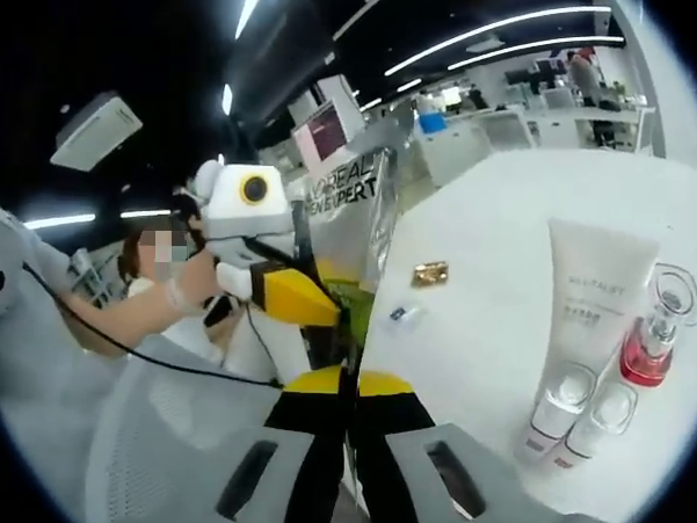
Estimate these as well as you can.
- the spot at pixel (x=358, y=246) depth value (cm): 9.7
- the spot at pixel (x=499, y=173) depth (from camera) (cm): 66.9
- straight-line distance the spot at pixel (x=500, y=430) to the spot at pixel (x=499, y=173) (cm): 77.4
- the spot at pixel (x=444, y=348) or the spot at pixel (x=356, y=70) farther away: spot at pixel (x=356, y=70)
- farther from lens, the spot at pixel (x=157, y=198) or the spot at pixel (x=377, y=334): spot at pixel (x=157, y=198)
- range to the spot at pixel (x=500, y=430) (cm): 15.2
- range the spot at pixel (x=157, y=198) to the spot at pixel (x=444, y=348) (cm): 477.0
